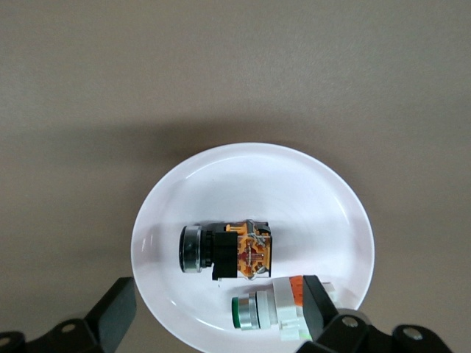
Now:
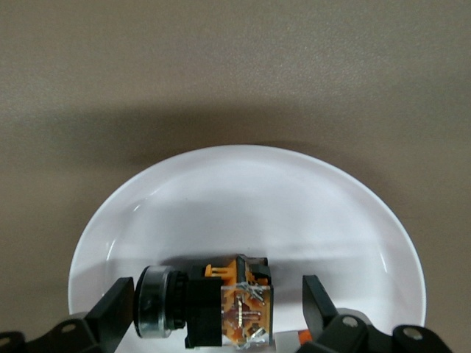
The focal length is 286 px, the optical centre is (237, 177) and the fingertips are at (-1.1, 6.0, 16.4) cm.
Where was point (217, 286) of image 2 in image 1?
[234, 236]
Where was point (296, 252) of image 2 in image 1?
[289, 218]
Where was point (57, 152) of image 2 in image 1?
[113, 152]
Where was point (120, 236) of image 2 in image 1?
[165, 206]
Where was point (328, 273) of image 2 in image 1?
[310, 233]
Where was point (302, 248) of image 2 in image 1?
[293, 216]
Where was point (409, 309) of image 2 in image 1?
[364, 254]
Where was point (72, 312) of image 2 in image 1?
[133, 260]
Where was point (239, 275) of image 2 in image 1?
[249, 230]
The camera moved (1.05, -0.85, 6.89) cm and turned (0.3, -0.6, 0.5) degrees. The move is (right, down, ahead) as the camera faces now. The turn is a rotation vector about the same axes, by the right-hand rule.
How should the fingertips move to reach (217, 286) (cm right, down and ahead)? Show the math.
Match in image 1: (234, 236)
Lens distortion: small
Corrected for the turn = (234, 236) rotated by (-0.3, 0.6, -0.5) degrees = (238, 238)
Disparity in y = 238 - 286 = -48 px
Pixels from centre = 238 - 177 = 61 px
Depth = (focal length * move down - pixels from centre * move ahead) / disparity = (286 * (-0.85) - 61 * 6.89) / (-48) = (-243.1 - 420.29) / (-48) = -663.39 / (-48) = 13.8 cm
Right of the camera = (x - centre x) * depth / focal length = (217 - 237) * 13.8 / 286 = -1.0 cm
Down from the camera = (y - centre y) * depth / focal length = (286 - 177) * 13.8 / 286 = 5.3 cm
Offset = (right, down, depth) - fingertips = (-1.0, 5.3, 13.8) - (-1.1, 6.0, 16.4) = (0.1, -0.7, -2.6) cm
Between the fingers? yes
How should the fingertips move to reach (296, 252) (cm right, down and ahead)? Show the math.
Match in image 1: (289, 218)
Lens distortion: small
Corrected for the turn = (289, 218) rotated by (-0.3, 0.6, -0.5) degrees = (293, 219)
Disparity in y = 219 - 252 = -33 px
Pixels from centre = 219 - 177 = 42 px
Depth = (focal length * move down - pixels from centre * move ahead) / disparity = (286 * (-0.85) - 42 * 6.89) / (-33) = (-243.1 - 289.38) / (-33) = -532.48 / (-33) = 16.1 cm
Right of the camera = (x - centre x) * depth / focal length = (296 - 237) * 16.1 / 286 = 3.3 cm
Down from the camera = (y - centre y) * depth / focal length = (252 - 177) * 16.1 / 286 = 4.2 cm
Offset = (right, down, depth) - fingertips = (3.3, 4.2, 16.1) - (-1.1, 6.0, 16.4) = (4.4, -1.8, -0.3) cm
Between the fingers? maybe
